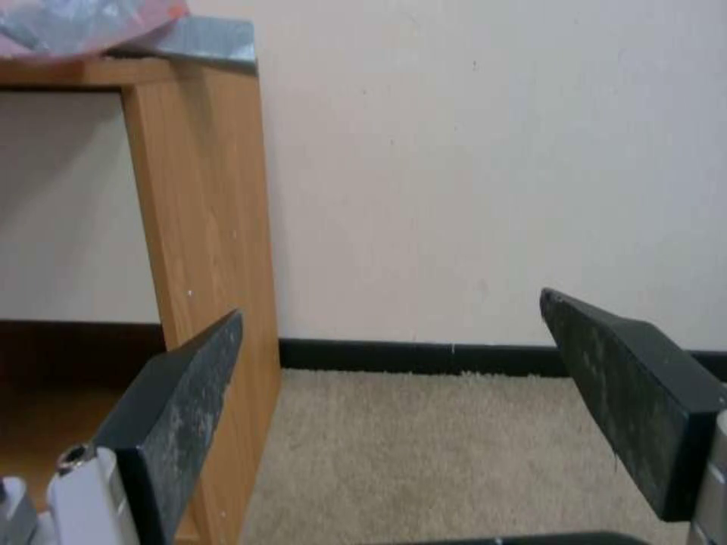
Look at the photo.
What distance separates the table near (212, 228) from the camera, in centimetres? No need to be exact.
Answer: 41 cm.
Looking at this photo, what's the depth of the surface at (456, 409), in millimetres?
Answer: 698 mm.
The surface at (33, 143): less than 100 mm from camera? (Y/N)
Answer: N.
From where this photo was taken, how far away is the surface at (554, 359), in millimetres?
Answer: 753 mm.
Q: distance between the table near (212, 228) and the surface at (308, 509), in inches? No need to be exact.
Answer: 13 in.
